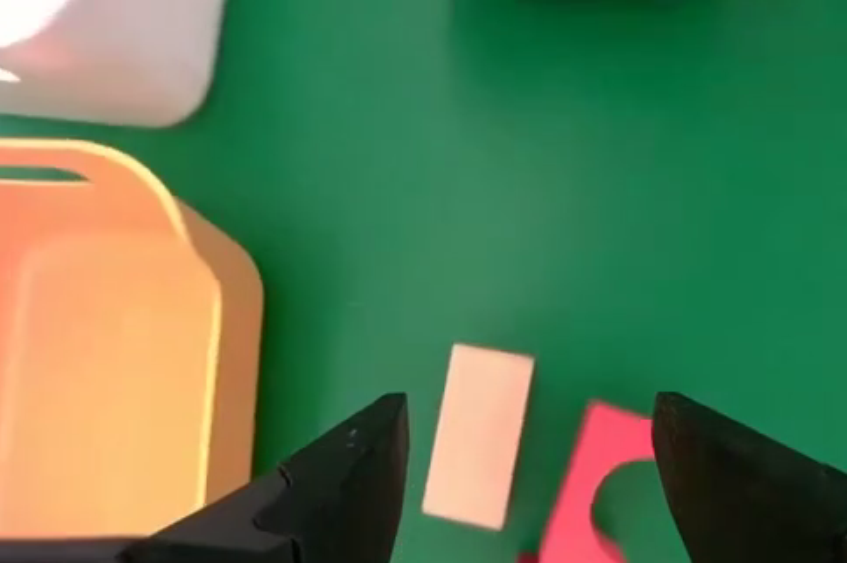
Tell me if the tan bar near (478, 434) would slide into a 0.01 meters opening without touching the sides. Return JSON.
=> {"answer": false}
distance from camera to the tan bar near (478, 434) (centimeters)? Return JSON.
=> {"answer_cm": 21.1}
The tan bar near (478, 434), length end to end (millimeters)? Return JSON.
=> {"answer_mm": 65}
